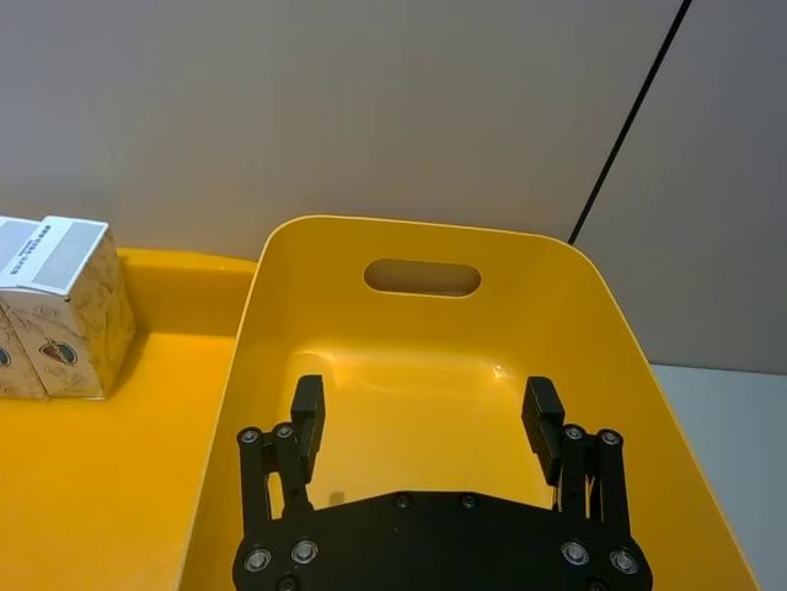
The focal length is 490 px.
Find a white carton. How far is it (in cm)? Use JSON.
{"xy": [67, 307], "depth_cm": 25.1}
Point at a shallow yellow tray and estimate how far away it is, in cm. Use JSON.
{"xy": [100, 477], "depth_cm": 28.2}
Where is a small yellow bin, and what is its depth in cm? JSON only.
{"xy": [424, 368], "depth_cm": 37.3}
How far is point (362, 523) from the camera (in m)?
0.11
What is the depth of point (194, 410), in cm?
32.0
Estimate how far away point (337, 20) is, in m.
0.23
